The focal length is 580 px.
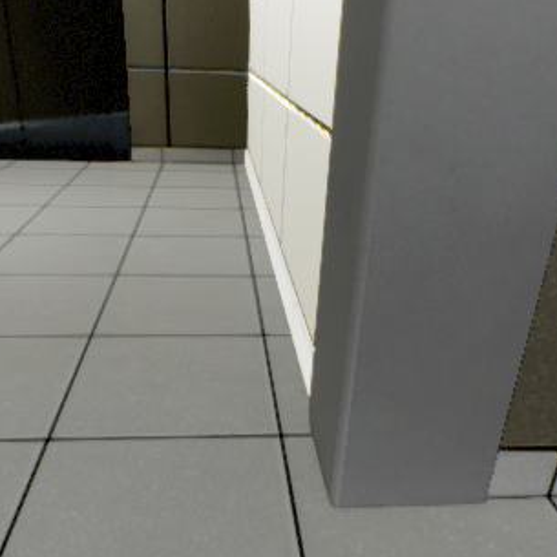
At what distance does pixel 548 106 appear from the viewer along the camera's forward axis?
84cm

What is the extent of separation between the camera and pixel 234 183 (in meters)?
3.72

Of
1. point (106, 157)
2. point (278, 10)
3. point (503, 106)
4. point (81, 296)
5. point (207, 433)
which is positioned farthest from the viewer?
point (106, 157)

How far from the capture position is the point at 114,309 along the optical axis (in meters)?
1.85

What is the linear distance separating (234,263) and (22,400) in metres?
1.12

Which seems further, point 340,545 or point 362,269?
point 340,545

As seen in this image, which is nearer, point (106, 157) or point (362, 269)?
point (362, 269)

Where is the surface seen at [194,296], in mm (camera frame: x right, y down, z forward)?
(-287, 72, 1980)

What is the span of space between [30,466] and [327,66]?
104 cm

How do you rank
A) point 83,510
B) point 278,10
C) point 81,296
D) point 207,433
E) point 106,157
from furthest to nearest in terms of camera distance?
1. point 106,157
2. point 278,10
3. point 81,296
4. point 207,433
5. point 83,510

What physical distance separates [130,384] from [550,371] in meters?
0.94

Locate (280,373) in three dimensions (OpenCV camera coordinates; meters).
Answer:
(0.00, 0.26, 1.52)

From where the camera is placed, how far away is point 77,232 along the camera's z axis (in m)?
2.61

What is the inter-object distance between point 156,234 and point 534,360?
6.31 feet

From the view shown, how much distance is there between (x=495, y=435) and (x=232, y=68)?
358 centimetres

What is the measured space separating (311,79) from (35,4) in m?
3.21

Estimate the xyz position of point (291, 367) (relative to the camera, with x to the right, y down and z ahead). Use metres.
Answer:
(0.03, 0.25, 1.55)

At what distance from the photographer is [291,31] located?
193cm

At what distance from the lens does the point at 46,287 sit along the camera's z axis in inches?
78.6

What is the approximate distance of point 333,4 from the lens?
127 centimetres

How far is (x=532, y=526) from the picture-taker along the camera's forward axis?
3.39ft

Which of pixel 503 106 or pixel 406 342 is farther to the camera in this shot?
pixel 406 342

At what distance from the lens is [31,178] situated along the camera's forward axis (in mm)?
3625
